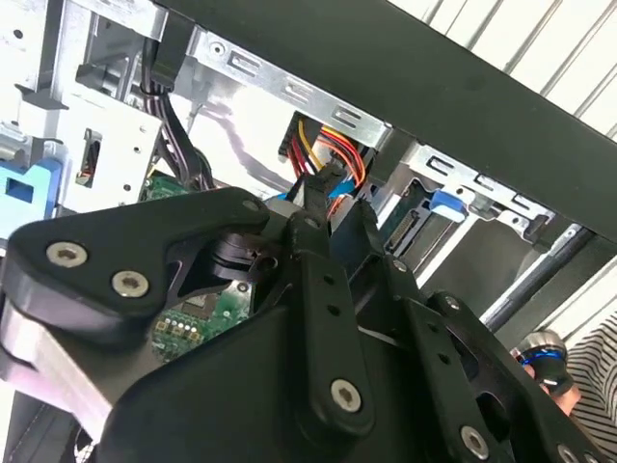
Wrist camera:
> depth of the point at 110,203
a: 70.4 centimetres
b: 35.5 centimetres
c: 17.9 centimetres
c
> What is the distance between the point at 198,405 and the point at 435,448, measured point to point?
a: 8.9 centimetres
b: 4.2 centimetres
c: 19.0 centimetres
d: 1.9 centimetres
b
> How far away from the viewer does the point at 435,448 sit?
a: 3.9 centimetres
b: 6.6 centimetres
b
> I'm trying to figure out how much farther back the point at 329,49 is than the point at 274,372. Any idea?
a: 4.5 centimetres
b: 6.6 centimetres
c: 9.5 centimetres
b
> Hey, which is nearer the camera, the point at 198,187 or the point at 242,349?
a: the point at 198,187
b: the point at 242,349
b
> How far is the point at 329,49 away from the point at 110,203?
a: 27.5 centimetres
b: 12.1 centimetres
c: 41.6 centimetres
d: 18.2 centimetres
b
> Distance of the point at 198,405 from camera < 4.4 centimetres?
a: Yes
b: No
b
